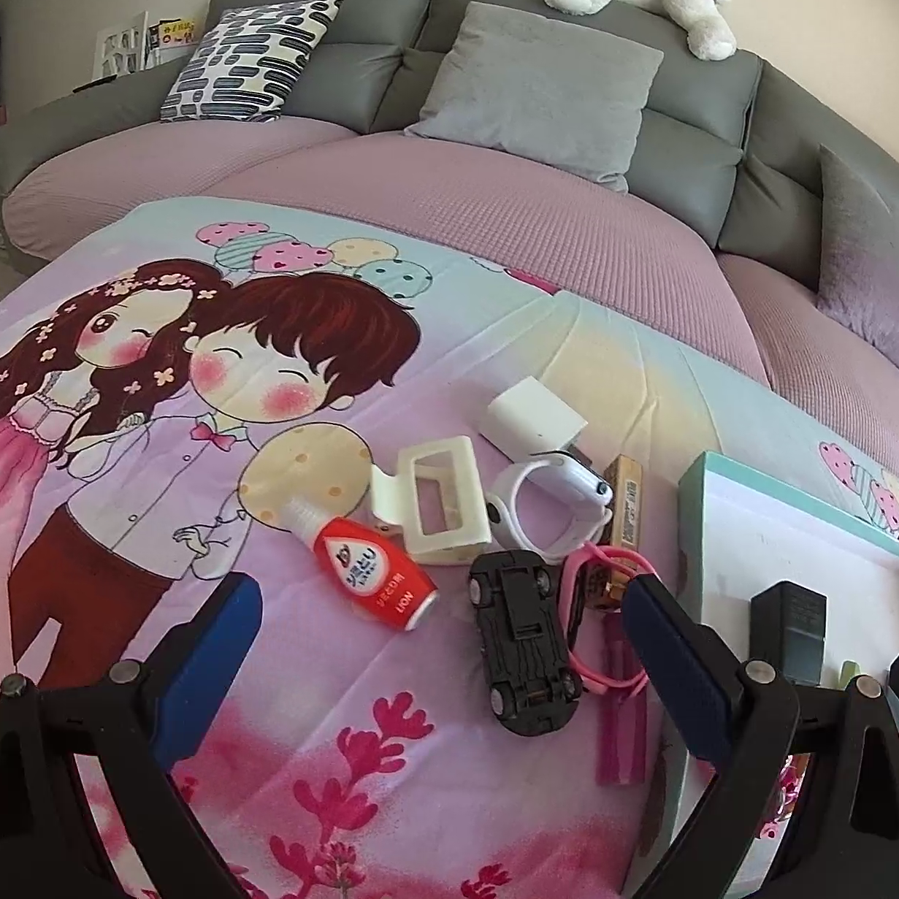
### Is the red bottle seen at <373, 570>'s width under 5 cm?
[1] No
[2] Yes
[2]

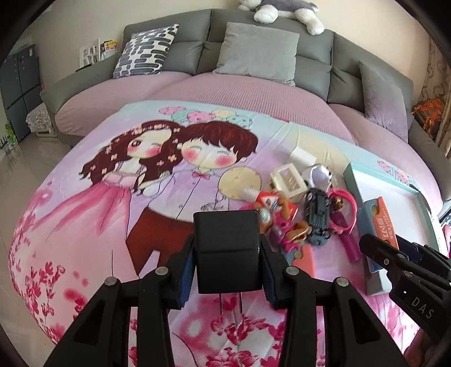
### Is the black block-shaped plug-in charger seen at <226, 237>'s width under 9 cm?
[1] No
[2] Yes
[2]

